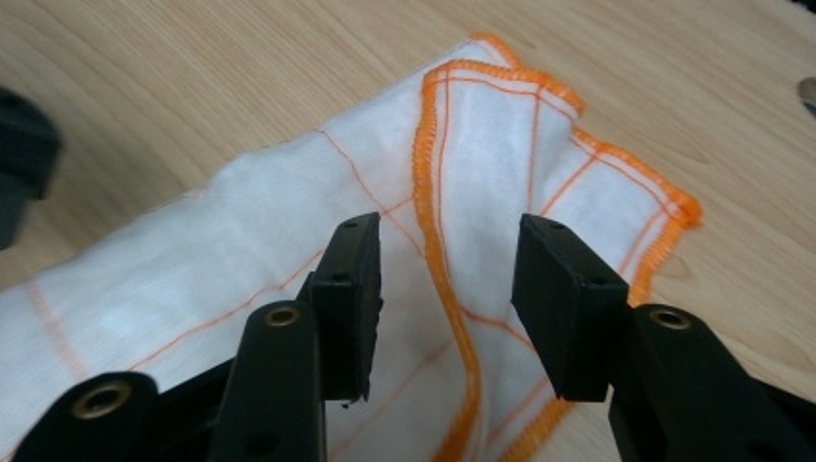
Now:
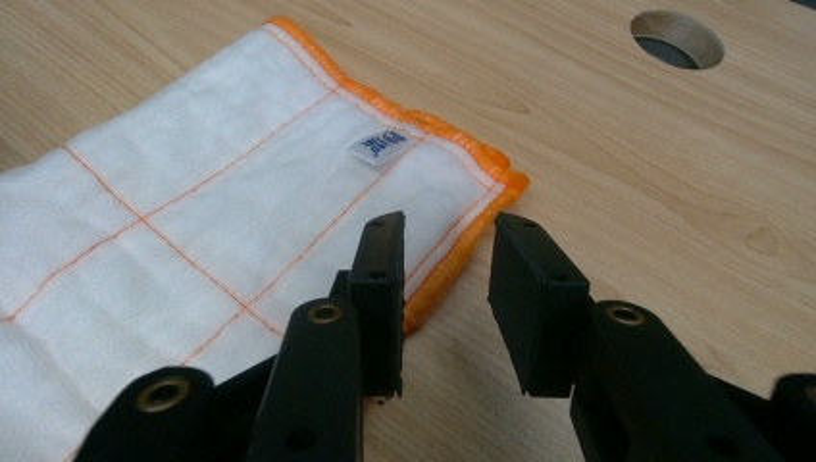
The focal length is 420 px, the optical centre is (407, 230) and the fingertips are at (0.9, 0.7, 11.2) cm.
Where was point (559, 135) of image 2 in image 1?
[737, 189]
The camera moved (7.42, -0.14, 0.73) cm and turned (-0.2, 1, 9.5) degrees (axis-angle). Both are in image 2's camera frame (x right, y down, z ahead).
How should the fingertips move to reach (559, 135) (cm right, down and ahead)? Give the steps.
Match in image 1: (737, 189)
Lens distortion: small
Without the rotation = (737, 189) rotated by (0.2, -1, -9.5) degrees = (714, 135)
Disparity in x = 714 − 559 = 155 px
Pixels from centre = 714 − 407 = 307 px
Depth = (focal length × move right − pixels from centre × move ahead) / disparity = (420 × 7.42 − 307 × 0.73) / 155 = (3116.4 − 224.11) / 155 = 2892.29 / 155 = 18.7 cm
Right of the camera = (x − centre x) × depth / focal length = (559 − 407) × 18.7 / 420 = 6.8 cm
Down from the camera = (y − centre y) × depth / focal length = (135 − 230) × 18.7 / 420 = -4.2 cm
Offset = (right, down, depth) − fingertips = (6.8, -4.2, 18.7) − (0.9, 0.7, 11.2) = (5.9, -4.9, 7.5) cm
Between the fingers? no
